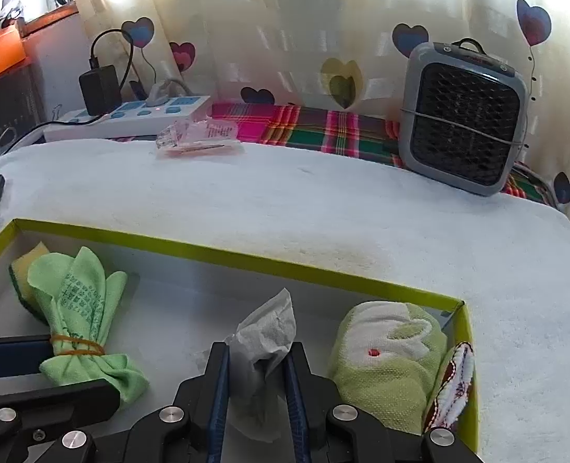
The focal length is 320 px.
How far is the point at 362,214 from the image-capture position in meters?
0.228

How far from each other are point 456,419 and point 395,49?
37.3cm

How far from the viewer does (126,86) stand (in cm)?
39.7

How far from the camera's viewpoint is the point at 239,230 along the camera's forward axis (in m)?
0.207

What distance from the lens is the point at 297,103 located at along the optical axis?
1.358 ft

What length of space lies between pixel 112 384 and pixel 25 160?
351mm

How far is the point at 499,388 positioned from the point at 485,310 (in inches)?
2.00

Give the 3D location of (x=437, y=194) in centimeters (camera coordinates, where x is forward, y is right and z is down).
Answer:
(25.9, 13.5, -3.6)

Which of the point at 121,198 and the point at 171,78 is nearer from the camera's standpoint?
the point at 121,198

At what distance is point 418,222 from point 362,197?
48 millimetres

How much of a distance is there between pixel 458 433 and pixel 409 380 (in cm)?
3.8

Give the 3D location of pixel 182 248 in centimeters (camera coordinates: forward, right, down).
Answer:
(14.7, -4.9, 0.7)

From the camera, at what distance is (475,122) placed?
0.767 ft

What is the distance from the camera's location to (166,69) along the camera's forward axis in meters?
0.391

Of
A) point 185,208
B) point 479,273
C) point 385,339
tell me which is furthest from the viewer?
point 185,208

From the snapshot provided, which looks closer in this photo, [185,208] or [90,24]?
[185,208]

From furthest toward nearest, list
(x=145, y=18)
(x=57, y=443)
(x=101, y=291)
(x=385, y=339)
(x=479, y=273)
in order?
(x=145, y=18) → (x=479, y=273) → (x=101, y=291) → (x=385, y=339) → (x=57, y=443)

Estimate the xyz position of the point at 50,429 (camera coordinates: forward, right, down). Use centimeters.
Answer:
(6.7, -7.5, 6.2)

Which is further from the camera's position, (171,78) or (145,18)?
(171,78)

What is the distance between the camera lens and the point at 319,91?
399 mm

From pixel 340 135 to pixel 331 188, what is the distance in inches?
5.23

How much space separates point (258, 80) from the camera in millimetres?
396

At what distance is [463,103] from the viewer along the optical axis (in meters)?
0.232
